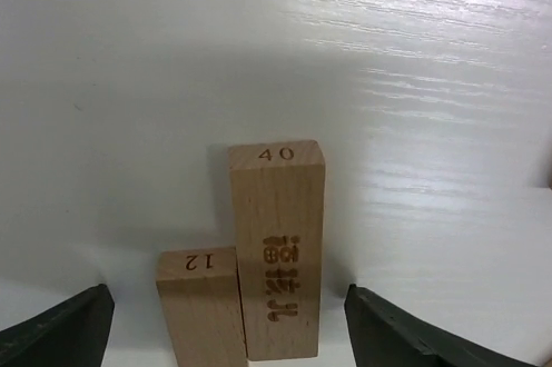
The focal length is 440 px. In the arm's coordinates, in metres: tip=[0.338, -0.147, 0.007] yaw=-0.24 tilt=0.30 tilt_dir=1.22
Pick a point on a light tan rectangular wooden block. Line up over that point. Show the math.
Light tan rectangular wooden block: pixel (277, 177)
Spot straight below the gripper: (225, 296)
Offset right in the picture ≈ 0.014 m
Offset up in the picture ≈ 0.051 m
Picture right, in the arm's axes = (cos(yaw), sin(yaw)) = (cos(-0.24), sin(-0.24)) = (0.971, -0.238)
Picture up, in the arm's axes = (-sin(yaw), cos(yaw)) = (0.238, 0.971)
Move = offset right · picture right + offset up · picture up = 0.014 · (0.971, -0.238) + 0.051 · (0.238, 0.971) = (0.026, 0.046) m
New position = tip + move = (0.338, -0.147) + (0.026, 0.046) = (0.364, -0.101) m
Length of the move = √(0.026² + 0.046²) = 0.053 m
Lined up before moving (within 0.02 m)? 0.053 ≥ 0.02, so no
